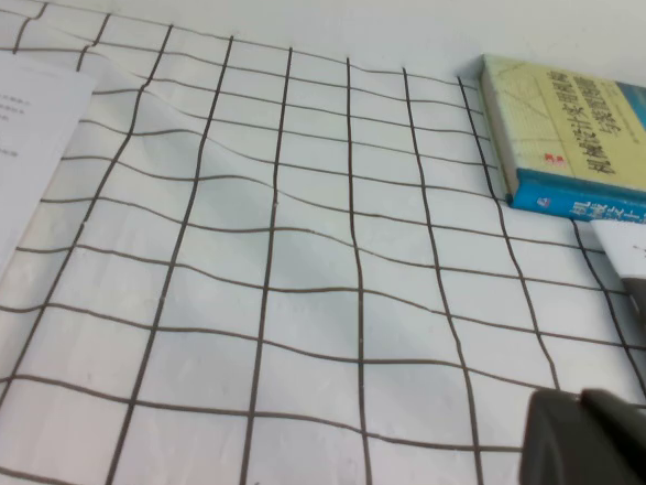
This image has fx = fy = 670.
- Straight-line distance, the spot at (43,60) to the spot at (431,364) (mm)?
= 316
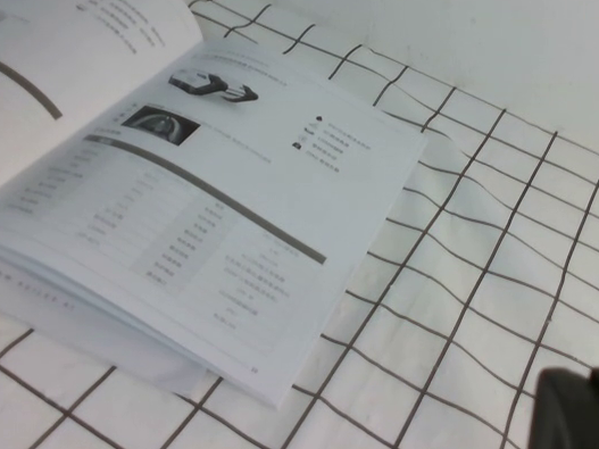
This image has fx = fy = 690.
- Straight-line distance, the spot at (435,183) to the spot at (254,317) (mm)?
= 192
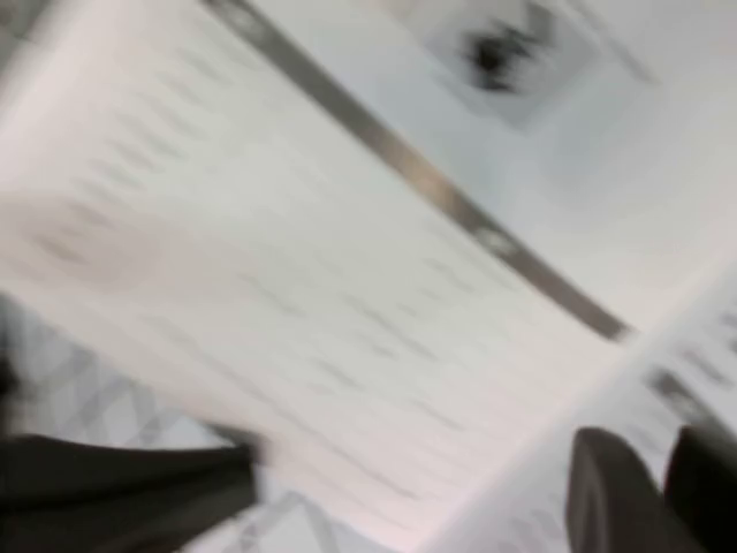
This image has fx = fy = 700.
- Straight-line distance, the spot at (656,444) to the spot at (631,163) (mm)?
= 95
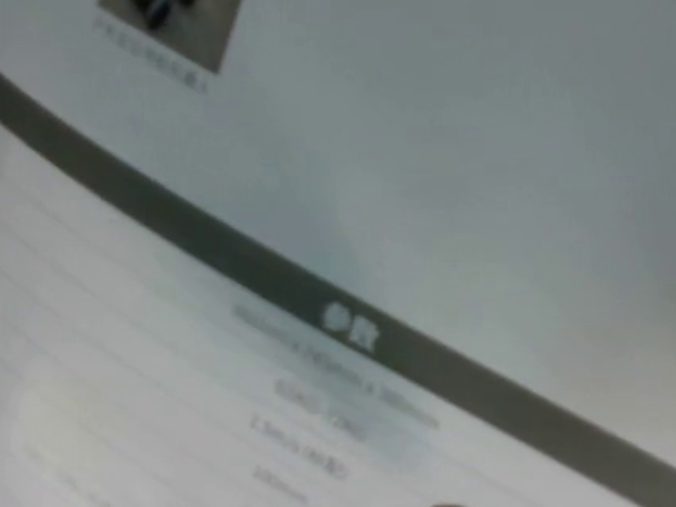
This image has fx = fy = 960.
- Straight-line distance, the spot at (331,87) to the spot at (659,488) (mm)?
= 82
